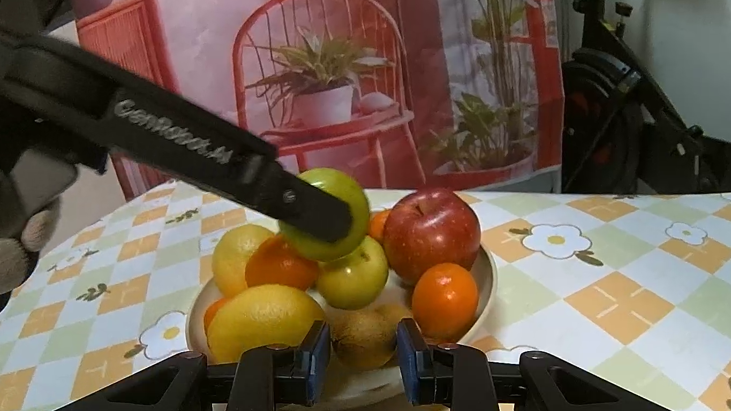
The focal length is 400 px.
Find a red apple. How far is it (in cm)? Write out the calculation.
Location: (430, 229)
Edges: (383, 245), (478, 220)
Size in pixels = sqrt((478 - 383)^2 + (245 - 220)^2) = 98 px
Real size ≈ 5.9 cm
Distance = focal length * real size / size in pixels = 400 * 5.9 / 98 = 24.1 cm
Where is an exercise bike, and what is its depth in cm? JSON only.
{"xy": [624, 132], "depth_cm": 95.4}
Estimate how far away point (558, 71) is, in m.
1.019
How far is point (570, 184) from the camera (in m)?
1.240
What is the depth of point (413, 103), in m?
0.958
